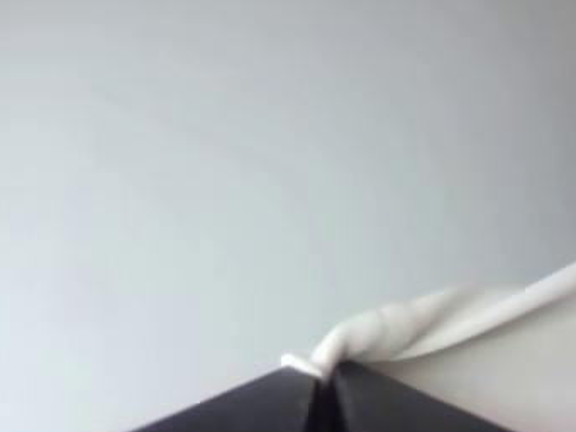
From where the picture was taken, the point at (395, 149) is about 33.9 inches away.
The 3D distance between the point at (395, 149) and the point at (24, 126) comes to 21.5 inches.
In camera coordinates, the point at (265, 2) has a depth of 33.3 inches.
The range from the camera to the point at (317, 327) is 32.2 inches.
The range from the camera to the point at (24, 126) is 30.3 inches.
